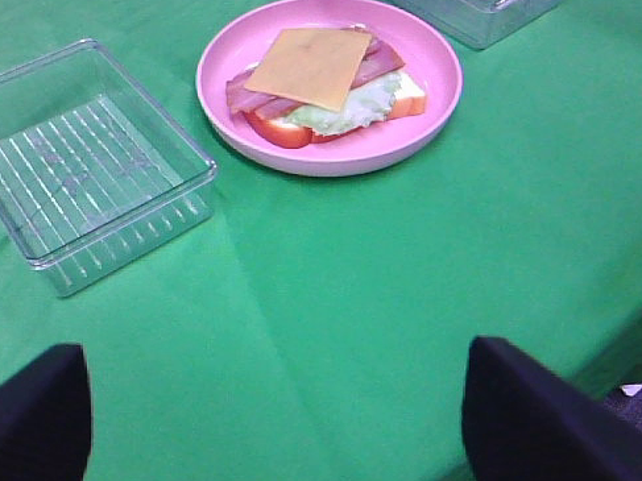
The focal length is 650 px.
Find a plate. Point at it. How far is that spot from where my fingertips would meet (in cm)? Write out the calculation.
Where the fingertips would meet: at (273, 385), depth ≈ 12.1 cm
Plate: at (377, 145), depth ≈ 50.1 cm
Forward = object depth − fingertip depth = 50.1 − 12.1 = 38.0 cm
Right of the fingertips ≈ 8.0 cm
Down from the fingertips ≈ -8.5 cm
Distance = √(forward² + right² + down²) = √(38.0² + 8.0² + (-8.5)²) = 39.8 cm
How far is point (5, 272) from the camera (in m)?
0.44
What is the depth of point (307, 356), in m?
0.40
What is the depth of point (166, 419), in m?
0.37
